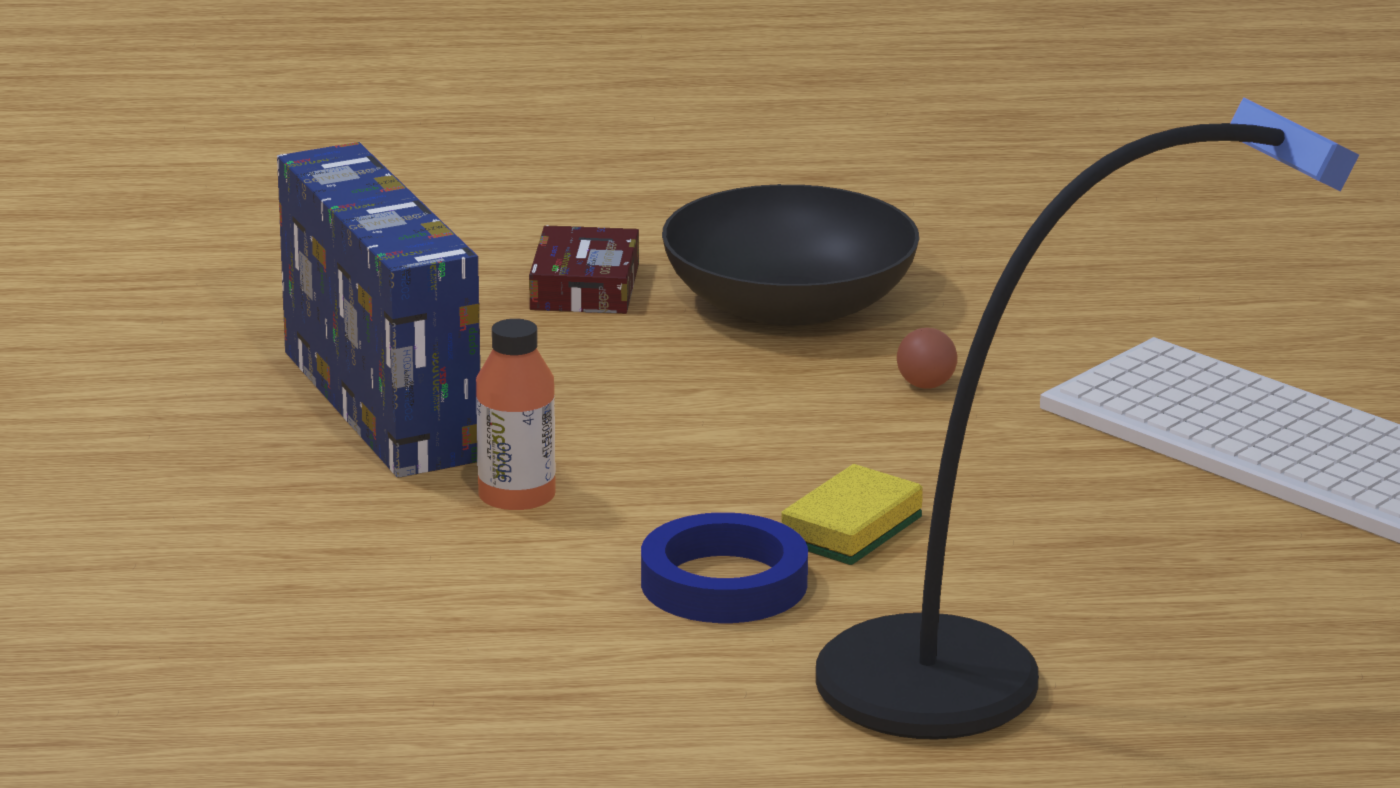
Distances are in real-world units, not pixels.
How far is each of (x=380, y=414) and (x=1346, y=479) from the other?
0.649 m

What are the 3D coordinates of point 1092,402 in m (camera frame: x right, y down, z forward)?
(0.272, 0.006, 2.910)

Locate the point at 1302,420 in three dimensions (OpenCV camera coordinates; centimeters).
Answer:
(41.3, 1.8, 288.1)

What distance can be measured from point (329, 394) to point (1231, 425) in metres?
0.625

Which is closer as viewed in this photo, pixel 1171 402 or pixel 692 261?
pixel 1171 402

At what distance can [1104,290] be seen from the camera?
10.235 ft

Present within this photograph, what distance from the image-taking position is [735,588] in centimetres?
264.1

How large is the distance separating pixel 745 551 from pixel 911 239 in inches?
17.20

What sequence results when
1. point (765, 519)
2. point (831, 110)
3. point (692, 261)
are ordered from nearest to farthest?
point (765, 519), point (692, 261), point (831, 110)

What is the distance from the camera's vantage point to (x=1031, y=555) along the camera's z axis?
8.975 feet

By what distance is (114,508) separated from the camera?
2790mm

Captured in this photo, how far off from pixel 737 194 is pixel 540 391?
1.437 feet

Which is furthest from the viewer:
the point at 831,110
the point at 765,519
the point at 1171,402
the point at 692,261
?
the point at 831,110

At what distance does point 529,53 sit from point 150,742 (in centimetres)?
117.4

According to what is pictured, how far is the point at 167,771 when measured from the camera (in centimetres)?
248.1

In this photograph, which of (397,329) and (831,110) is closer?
(397,329)

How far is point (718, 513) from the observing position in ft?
8.972

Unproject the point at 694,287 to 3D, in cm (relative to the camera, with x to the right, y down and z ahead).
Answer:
(-0.4, -7.7, 303.7)

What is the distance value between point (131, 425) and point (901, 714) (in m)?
0.666

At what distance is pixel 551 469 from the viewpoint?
110.04 inches

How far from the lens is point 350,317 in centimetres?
286.1

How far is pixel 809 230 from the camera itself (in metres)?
3.156
